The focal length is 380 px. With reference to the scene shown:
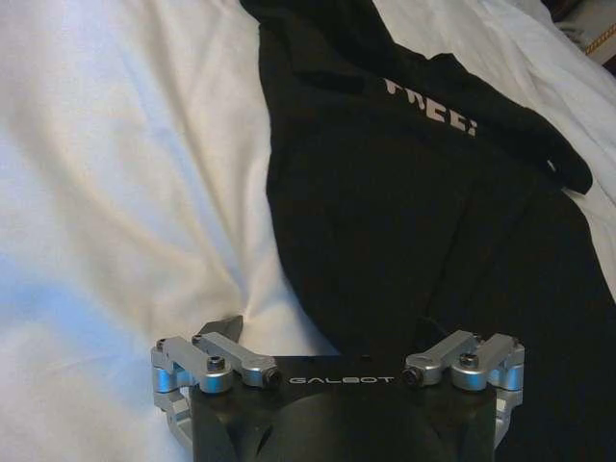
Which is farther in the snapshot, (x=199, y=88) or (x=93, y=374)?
(x=199, y=88)

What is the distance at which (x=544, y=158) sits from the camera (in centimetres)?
59.1

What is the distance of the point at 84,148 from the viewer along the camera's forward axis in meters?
0.20

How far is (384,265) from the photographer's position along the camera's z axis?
0.28 m

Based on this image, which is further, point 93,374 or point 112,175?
point 112,175

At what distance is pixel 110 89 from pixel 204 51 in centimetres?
9.2

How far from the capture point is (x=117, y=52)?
243mm

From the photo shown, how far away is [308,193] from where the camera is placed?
26.4cm

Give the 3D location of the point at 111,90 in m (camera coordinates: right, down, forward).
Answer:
(-0.120, -0.088, 0.226)

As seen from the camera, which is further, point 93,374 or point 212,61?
point 212,61

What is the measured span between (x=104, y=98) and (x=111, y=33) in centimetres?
6.1

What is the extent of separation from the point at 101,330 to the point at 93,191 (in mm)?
72

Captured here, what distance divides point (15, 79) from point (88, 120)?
4.0 cm

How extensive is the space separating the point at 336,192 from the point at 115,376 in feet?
0.59

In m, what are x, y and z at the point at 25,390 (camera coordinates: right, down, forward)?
(-0.107, 0.057, 0.141)

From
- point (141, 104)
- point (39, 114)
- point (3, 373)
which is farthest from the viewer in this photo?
point (141, 104)

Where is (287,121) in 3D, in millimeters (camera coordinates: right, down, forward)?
(-18, -88, 288)

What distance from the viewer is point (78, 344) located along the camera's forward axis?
0.15 m

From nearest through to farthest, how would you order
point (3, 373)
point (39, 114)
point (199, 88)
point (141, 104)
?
point (3, 373), point (39, 114), point (141, 104), point (199, 88)

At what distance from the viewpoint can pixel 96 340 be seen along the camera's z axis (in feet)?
0.52

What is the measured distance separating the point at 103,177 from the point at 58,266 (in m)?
0.05

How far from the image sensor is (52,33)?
22.7 cm

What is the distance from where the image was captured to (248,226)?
22.4 cm
